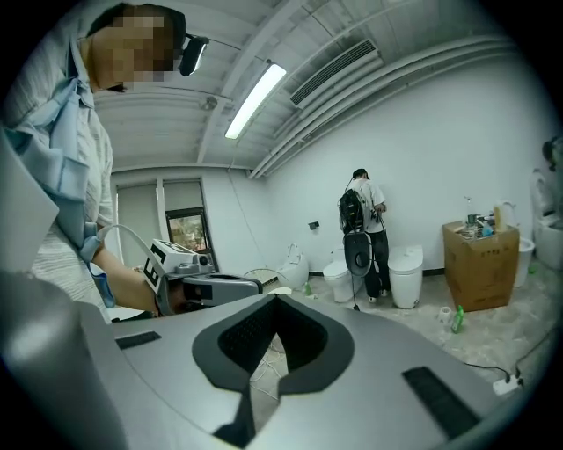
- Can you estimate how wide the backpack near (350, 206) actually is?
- Maybe 0.227 meters.
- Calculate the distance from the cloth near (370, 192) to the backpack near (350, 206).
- Straight line: 0.282 meters.
